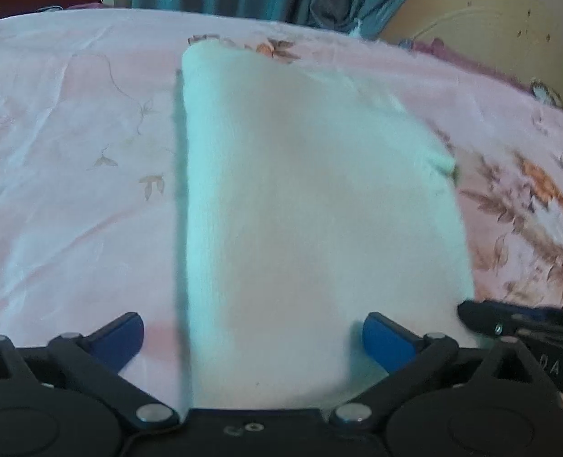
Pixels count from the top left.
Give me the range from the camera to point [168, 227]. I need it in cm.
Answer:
17.6 centimetres
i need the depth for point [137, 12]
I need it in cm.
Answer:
38.9 centimetres
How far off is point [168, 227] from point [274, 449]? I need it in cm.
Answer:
14.5 centimetres
